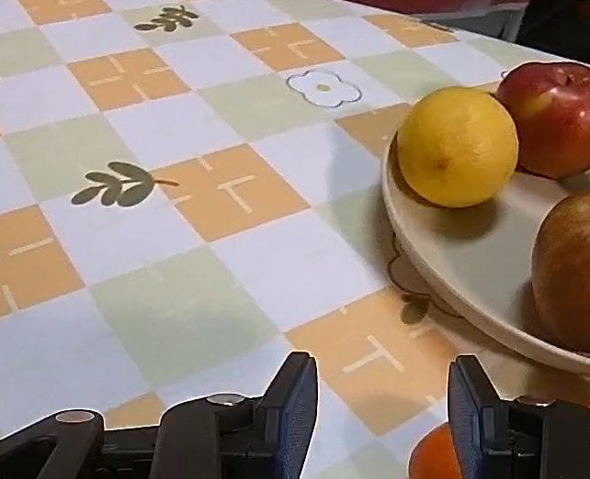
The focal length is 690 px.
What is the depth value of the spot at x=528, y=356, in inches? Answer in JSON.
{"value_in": 9.8}
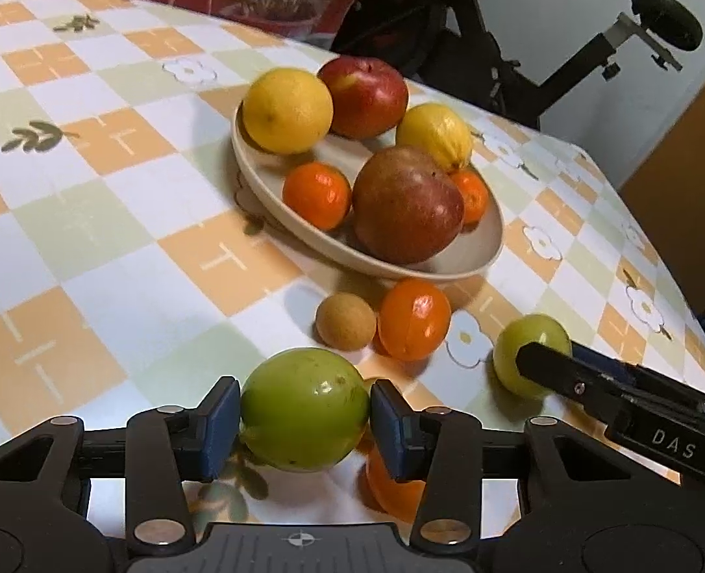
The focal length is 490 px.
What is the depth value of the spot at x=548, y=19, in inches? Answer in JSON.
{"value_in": 49.1}
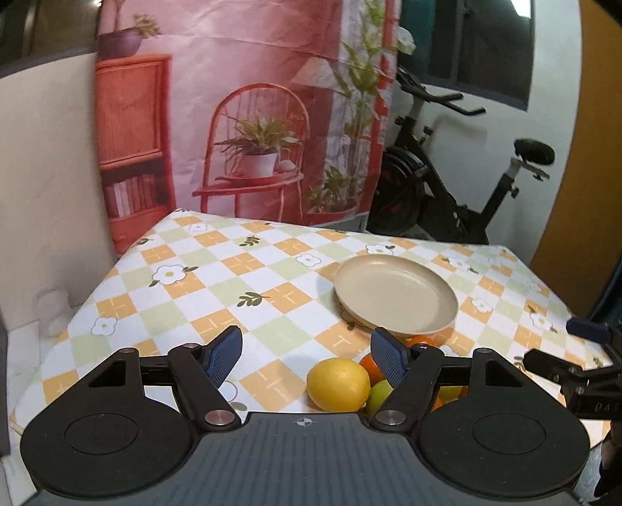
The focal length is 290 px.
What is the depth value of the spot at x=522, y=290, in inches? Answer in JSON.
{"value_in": 19.3}
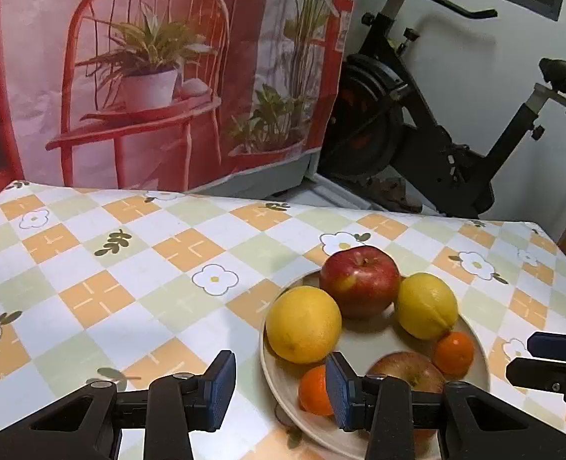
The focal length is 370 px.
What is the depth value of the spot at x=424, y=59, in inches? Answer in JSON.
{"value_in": 52.8}
